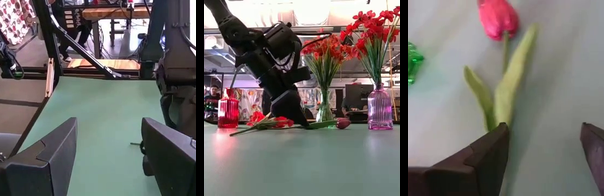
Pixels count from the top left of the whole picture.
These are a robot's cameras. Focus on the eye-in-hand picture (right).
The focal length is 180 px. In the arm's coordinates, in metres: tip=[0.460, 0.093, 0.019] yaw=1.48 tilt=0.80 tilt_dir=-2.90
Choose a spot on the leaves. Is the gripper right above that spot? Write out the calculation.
Leaves: at (504, 88)
Spot straight below the gripper: (553, 136)
Offset right in the image ~ -0.035 m
Offset up in the image ~ 0.038 m
Image right, in the arm's axes = (cos(yaw), sin(yaw)) = (cos(1.48), sin(1.48)) = (0.091, 0.996)
Image up, in the arm's axes = (-sin(yaw), cos(yaw)) = (-0.996, 0.091)
Move = offset right * image right + offset up * image up = -0.035 * (0.091, 0.996) + 0.038 * (-0.996, 0.091) = (-0.041, -0.031) m
New position = tip + move = (0.460, 0.093) + (-0.041, -0.031) = (0.419, 0.062) m
Length of the move = sqrt((-0.041)**2 + (-0.031)**2) = 0.051 m
Lined up (within 0.02 m)? 0.051 >= 0.02, so no
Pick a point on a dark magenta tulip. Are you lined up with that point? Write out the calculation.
Dark magenta tulip: at (499, 19)
Spot straight below the gripper: (553, 136)
Offset right in the image ~ -0.036 m
Offset up in the image ~ 0.098 m
Image right, in the arm's axes = (cos(yaw), sin(yaw)) = (cos(1.48), sin(1.48)) = (0.091, 0.996)
Image up, in the arm's axes = (-sin(yaw), cos(yaw)) = (-0.996, 0.091)
Move = offset right * image right + offset up * image up = -0.036 * (0.091, 0.996) + 0.098 * (-0.996, 0.091) = (-0.101, -0.027) m
New position = tip + move = (0.460, 0.093) + (-0.101, -0.027) = (0.359, 0.066) m
Length of the move = sqrt((-0.101)**2 + (-0.027)**2) = 0.105 m
Lined up (within 0.02 m)? 0.105 >= 0.02, so no
